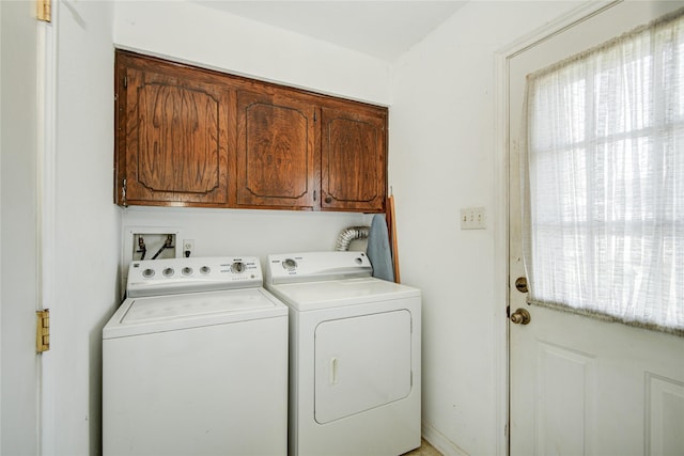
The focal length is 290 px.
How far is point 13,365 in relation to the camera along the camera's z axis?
0.69m

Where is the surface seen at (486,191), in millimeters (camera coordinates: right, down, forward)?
(733, -184, 1463)

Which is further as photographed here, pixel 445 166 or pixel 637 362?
pixel 445 166

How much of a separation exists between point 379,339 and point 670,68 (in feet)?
4.94

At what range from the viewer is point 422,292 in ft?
6.11

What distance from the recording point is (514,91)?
135 centimetres

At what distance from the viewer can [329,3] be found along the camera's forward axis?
1.60 m

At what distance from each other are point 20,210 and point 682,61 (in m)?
1.89

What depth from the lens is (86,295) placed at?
1.06 meters

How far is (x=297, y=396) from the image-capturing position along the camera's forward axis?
1365 millimetres

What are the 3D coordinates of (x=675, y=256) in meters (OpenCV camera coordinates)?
(1.02, 0.09, 0.88)

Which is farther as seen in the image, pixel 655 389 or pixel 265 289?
pixel 265 289

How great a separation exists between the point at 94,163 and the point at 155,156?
406 mm

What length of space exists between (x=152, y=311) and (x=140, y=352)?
226mm

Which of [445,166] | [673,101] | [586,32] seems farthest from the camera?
[445,166]

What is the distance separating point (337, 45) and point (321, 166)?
84cm

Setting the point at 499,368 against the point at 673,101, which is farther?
the point at 499,368

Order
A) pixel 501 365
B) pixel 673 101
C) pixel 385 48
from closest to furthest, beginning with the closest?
pixel 673 101, pixel 501 365, pixel 385 48

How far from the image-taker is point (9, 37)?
0.68 meters

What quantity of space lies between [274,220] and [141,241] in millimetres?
821

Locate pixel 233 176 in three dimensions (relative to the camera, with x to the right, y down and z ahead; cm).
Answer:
(-65, -31, 172)

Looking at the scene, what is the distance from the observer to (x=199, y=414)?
1210 millimetres

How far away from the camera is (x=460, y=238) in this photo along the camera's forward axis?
161 cm
